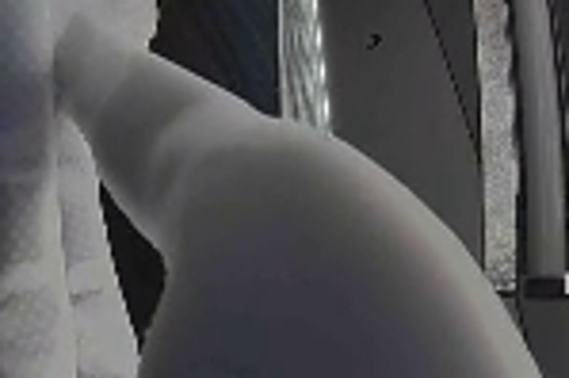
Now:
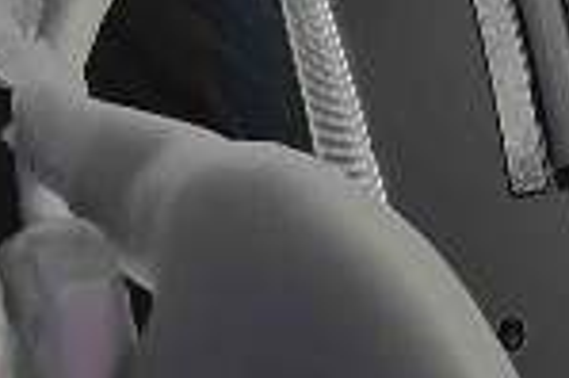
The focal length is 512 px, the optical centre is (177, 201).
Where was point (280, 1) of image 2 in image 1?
[278, 60]
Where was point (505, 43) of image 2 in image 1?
[502, 151]
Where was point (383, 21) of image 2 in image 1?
[374, 106]
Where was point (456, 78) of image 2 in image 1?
[432, 182]
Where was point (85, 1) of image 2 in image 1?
out of view
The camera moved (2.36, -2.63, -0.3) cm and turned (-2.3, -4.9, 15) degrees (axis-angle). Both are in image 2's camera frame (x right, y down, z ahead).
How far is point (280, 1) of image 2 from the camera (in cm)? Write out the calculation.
In image 1: (278, 60)
Lens distortion: too large to triangulate
Depth ≈ 228.8 cm
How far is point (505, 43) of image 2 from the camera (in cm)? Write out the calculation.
In image 1: (502, 151)
Lens distortion: too large to triangulate
Depth ≈ 43.7 cm
